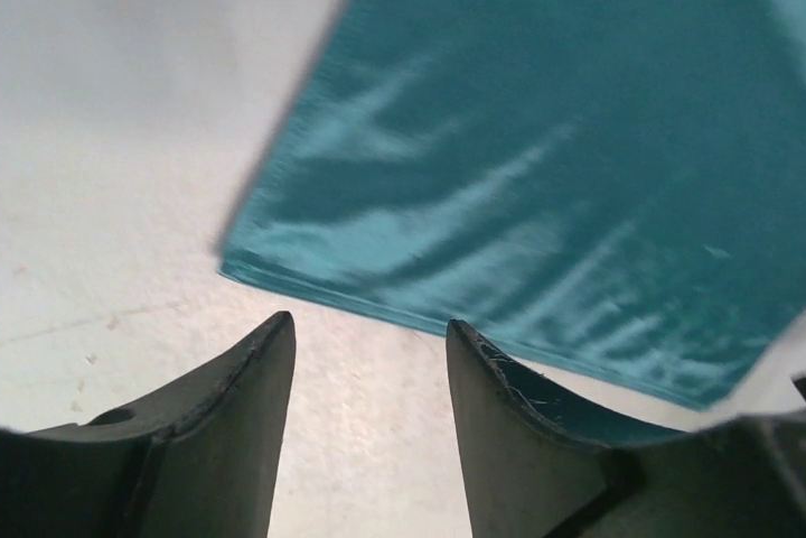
How much more forward travel do the fingers need to be level with the cloth at pixel (566, 202)?
Something like 10.1 centimeters.
Where's the cloth at pixel (566, 202) relative to the claw, left or right?
It's right for the cloth at pixel (566, 202).
